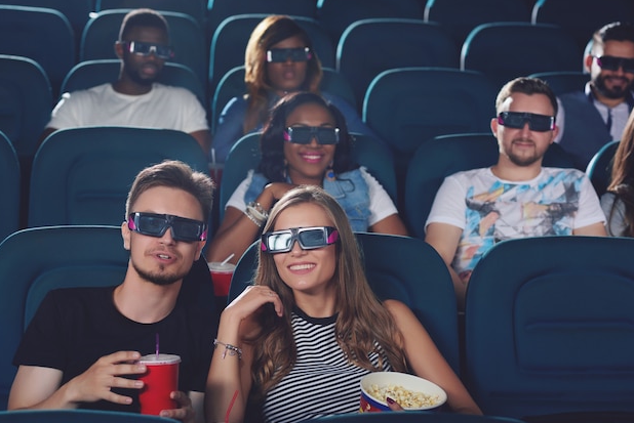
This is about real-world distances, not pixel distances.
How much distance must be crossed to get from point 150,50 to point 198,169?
985 mm

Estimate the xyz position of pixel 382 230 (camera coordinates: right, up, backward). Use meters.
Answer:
(0.19, -0.06, -2.69)

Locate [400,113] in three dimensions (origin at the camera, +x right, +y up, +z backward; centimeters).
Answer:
(31, 36, -333)

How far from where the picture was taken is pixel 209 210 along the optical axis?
1.87 metres

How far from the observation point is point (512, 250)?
6.38 ft

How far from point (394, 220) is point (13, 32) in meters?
2.07

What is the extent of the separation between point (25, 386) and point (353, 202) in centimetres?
124

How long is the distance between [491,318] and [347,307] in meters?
0.31

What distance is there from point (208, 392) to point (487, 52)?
2692 mm

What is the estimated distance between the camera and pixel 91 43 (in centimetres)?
389

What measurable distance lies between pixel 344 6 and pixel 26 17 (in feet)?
4.96

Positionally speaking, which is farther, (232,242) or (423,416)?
(232,242)

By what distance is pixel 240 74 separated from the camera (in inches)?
137

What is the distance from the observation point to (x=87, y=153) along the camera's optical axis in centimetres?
251

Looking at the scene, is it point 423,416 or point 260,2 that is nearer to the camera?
point 423,416

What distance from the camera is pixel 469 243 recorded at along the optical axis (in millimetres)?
2641

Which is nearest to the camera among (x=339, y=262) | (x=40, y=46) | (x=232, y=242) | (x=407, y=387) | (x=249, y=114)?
(x=407, y=387)

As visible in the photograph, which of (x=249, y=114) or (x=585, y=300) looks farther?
(x=249, y=114)

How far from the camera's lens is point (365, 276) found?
1.92m

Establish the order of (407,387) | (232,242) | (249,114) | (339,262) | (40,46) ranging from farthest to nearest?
(40,46) > (249,114) > (232,242) > (339,262) > (407,387)

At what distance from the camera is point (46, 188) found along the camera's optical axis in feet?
8.10

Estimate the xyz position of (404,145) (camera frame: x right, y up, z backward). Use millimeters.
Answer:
(324, 242, -3330)

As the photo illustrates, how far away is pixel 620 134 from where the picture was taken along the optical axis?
11.2ft
